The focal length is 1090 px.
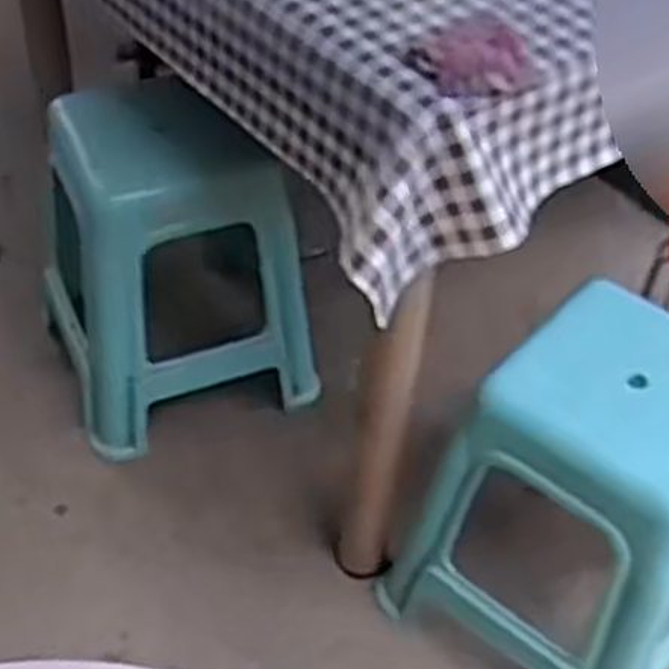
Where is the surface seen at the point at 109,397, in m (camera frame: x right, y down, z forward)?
(-0.341, 0.095, 1.642)

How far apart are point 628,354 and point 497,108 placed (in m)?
0.375

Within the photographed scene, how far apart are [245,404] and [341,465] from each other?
0.791 ft

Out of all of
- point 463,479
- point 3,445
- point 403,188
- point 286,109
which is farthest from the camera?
point 3,445

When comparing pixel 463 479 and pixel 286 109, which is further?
pixel 463 479

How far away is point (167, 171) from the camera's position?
1.525m

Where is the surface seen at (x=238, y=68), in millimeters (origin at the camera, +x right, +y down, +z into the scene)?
(-109, -300, 1225)

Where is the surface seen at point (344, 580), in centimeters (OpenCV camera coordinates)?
(1.4, 34.6, 153.3)

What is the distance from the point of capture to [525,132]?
1.100 meters

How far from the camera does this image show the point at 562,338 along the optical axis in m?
1.269

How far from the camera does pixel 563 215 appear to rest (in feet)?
6.642

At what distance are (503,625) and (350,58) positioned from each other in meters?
0.721

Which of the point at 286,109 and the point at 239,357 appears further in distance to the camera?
the point at 239,357

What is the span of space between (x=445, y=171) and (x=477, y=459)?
0.391 m

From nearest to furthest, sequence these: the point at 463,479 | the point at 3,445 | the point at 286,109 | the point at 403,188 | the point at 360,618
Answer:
the point at 403,188 → the point at 286,109 → the point at 463,479 → the point at 360,618 → the point at 3,445

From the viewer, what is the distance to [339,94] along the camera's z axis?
42.89 inches

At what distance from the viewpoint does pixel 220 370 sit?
1723 millimetres

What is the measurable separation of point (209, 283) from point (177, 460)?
49.1cm

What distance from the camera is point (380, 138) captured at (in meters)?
1.054

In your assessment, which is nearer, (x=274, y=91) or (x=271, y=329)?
(x=274, y=91)

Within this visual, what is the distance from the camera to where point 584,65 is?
3.597 ft

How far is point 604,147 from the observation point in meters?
1.182

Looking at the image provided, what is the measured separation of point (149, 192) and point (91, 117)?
0.158m
